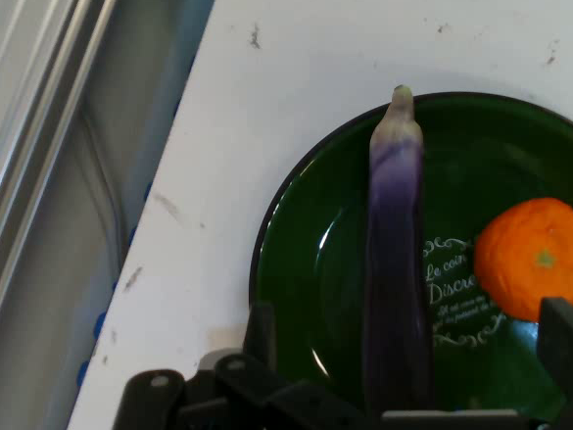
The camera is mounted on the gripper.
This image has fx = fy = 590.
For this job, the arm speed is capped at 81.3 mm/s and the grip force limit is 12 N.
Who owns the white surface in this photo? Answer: Can't tell from the photo.
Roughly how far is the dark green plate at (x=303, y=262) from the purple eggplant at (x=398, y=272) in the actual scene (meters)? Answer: 0.07
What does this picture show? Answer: A black gripper is over a dark green plate holding a long purple eggplant and a round orange fruit, on a scuffed white surface.
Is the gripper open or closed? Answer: The gripper is open.
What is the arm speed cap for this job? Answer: The arm speed is capped at 81.3 mm/s.
